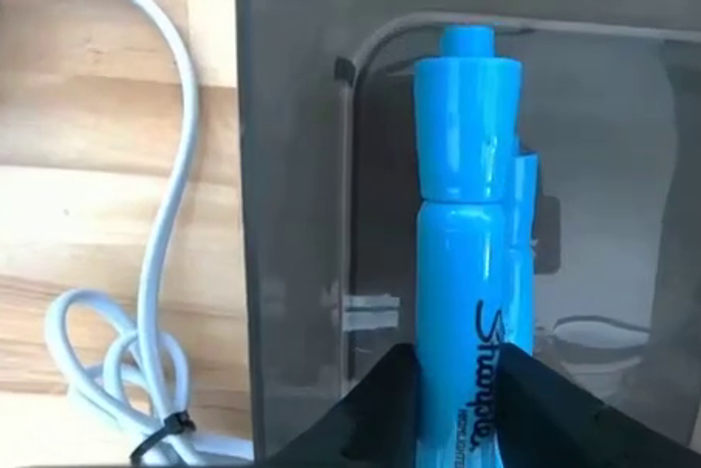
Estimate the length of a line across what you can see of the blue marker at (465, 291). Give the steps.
Actual span: about 1.5 cm
Edge pixels: (417, 291), (502, 292)
Span in the image = sqrt((502 - 417)^2 + (292 - 291)^2) = 85 px
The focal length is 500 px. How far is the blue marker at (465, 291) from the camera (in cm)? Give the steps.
Distance from the camera = focal length * actual span / span in the image = 500 * 1.5 / 85 = 8.8 cm
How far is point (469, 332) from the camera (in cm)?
8.8
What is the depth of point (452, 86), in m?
0.082
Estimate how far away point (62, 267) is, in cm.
14.5
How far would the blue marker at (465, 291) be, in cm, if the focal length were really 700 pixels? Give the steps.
Distance from the camera = focal length * actual span / span in the image = 700 * 1.5 / 85 = 12.4 cm
